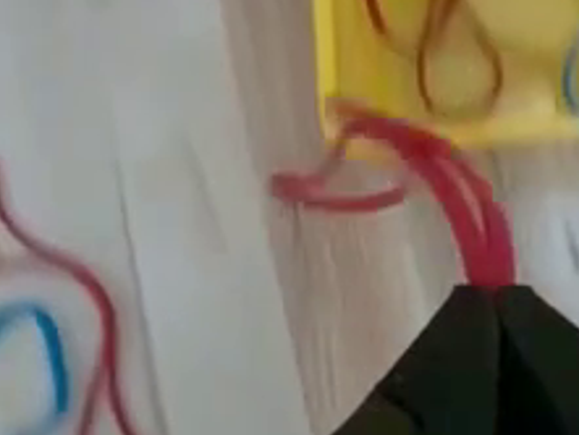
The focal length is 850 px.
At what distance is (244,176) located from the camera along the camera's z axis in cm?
28.3

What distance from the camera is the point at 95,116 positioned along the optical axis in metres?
0.293

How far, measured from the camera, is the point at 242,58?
28.8 centimetres

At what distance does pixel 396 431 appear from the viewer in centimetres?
6.7

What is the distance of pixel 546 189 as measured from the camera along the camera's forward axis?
0.267 m

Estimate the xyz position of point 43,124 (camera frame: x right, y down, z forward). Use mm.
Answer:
(-80, -31, 296)

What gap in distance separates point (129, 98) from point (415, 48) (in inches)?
3.80

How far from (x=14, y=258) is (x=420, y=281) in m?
0.132

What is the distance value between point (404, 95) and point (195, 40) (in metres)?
0.074

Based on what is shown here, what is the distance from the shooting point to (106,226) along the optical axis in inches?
11.35

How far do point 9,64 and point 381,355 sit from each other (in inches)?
6.23

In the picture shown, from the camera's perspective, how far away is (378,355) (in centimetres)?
27.0

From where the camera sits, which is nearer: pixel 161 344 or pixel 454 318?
pixel 454 318

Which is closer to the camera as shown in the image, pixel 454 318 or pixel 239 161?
pixel 454 318

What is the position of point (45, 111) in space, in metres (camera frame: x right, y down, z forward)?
(-0.080, -0.036, 0.296)

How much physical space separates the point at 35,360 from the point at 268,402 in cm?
7.6

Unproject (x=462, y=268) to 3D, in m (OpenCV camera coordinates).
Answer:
(0.055, 0.016, 0.264)

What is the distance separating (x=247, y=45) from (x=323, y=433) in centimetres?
12.9

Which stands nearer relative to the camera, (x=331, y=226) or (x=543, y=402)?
(x=543, y=402)

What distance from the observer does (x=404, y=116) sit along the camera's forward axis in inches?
10.69

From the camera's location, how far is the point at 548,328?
88 millimetres
